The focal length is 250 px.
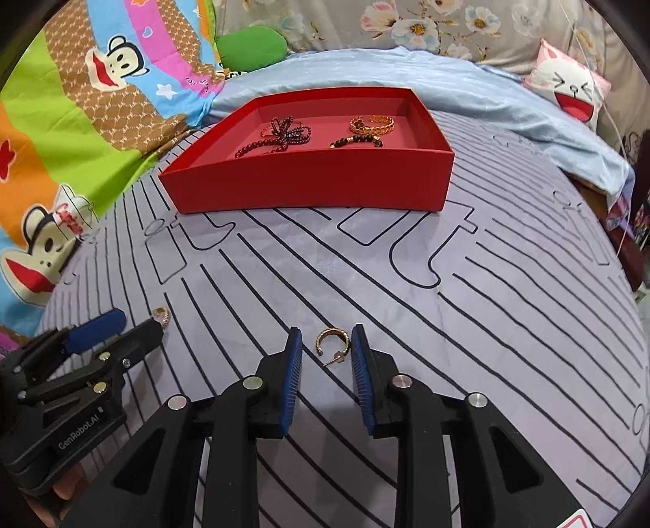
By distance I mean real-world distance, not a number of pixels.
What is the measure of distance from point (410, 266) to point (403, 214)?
0.049m

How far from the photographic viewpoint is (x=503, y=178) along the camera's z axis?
0.198 metres

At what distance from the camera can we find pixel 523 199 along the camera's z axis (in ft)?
0.580

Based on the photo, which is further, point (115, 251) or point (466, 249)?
point (115, 251)

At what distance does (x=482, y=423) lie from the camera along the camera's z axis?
0.053 meters

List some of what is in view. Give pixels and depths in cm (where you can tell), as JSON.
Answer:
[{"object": "gold bangle", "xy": [376, 123]}, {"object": "red box", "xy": [309, 187], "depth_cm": 17.5}, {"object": "dark bead bracelet", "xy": [358, 139]}]

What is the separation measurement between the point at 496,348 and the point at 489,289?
3.9cm

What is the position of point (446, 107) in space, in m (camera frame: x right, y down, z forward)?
(0.237, -0.326, 0.375)

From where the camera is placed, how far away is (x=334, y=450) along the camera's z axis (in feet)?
0.309

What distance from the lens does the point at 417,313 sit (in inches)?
5.12

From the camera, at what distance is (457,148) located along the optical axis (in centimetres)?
23.9

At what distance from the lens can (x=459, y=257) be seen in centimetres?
14.9

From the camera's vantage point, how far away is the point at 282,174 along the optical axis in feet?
0.552

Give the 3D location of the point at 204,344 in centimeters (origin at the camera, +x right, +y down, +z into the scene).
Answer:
(-7.3, 4.3, 13.4)

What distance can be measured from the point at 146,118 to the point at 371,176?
55.3 cm

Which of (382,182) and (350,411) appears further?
(382,182)

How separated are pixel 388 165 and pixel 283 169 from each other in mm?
72
